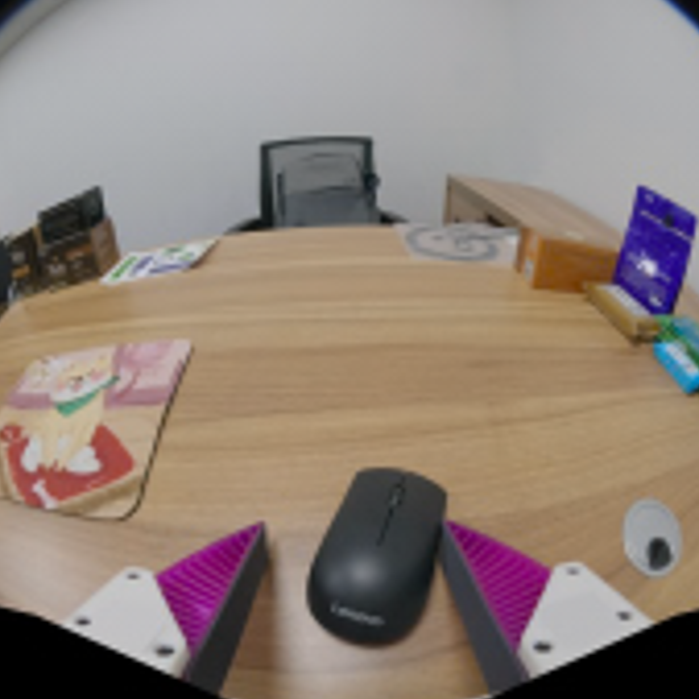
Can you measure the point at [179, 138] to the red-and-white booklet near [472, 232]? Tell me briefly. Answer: I can't spot any red-and-white booklet.
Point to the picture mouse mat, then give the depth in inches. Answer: [97, 419], 10.2 inches
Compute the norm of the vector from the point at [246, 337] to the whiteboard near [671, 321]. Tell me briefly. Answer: No whiteboard in view, so I can't say.
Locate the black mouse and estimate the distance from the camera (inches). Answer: [374, 552], 5.9 inches
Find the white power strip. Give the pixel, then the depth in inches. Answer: I can't see the white power strip here.
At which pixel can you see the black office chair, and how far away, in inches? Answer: [320, 179], 44.7 inches
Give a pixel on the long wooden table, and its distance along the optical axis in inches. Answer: [370, 366], 12.4 inches
